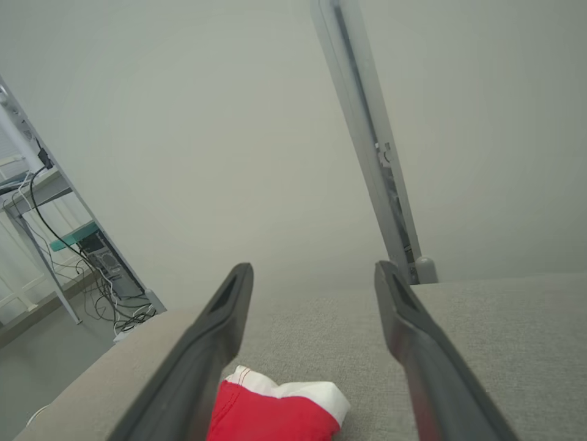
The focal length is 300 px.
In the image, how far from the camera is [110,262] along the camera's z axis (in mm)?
1621

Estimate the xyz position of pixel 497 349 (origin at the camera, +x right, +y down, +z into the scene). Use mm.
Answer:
(180, 114, 246)

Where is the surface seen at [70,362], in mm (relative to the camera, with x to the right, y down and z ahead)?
(-1053, 667, 1394)

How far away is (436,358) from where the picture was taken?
6.9cm

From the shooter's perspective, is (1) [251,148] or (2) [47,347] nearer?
(1) [251,148]

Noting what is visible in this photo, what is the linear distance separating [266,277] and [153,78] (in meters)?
0.56

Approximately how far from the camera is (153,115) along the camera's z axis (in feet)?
2.54

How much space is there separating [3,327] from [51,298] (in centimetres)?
28.6

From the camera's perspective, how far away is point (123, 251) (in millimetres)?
1108

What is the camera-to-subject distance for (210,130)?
0.72 m

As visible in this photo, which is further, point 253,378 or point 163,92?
point 163,92

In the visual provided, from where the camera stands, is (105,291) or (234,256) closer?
(234,256)

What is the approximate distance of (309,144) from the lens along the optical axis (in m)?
0.64

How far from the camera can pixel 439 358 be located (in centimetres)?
6.8

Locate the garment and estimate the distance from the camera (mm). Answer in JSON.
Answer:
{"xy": [277, 413], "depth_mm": 224}

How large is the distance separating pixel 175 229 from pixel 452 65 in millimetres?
816

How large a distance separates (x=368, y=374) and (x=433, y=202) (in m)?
0.41

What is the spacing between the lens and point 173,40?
2.179 ft
